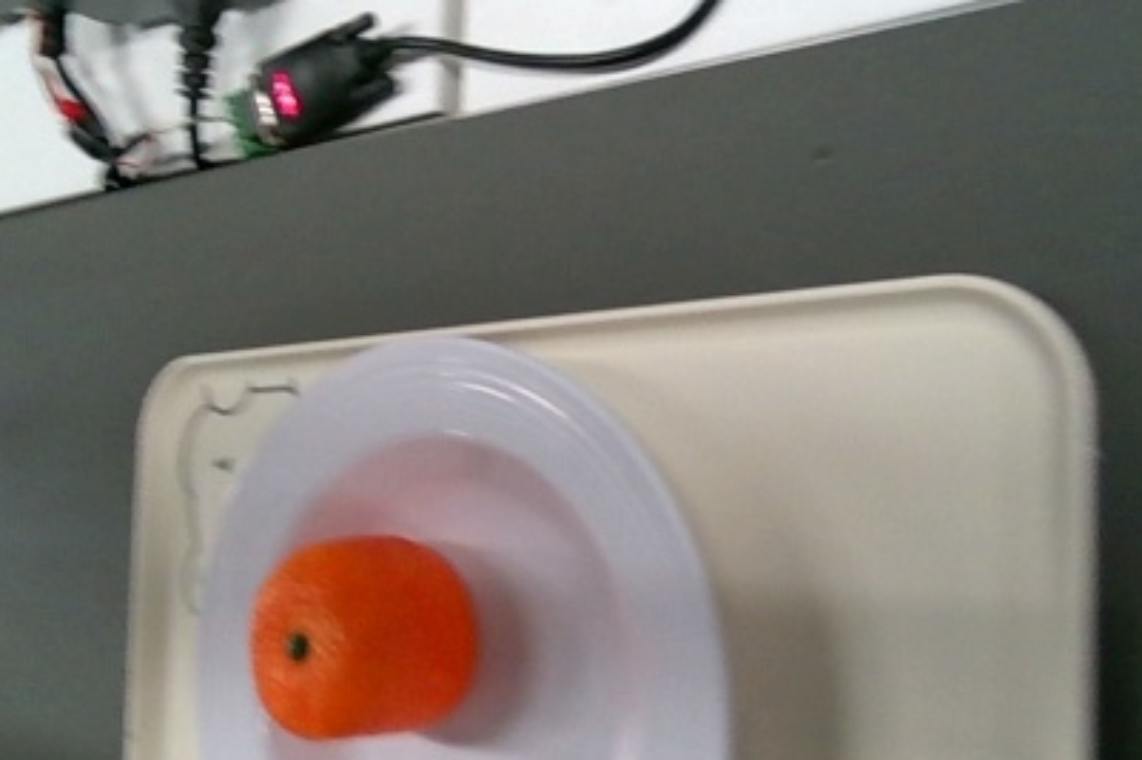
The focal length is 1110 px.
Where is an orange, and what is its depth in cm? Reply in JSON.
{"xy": [365, 621], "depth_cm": 32.0}
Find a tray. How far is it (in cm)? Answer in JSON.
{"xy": [878, 445], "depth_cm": 29.8}
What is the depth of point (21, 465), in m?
0.555
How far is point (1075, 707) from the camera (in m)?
0.265
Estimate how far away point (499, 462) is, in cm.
37.2
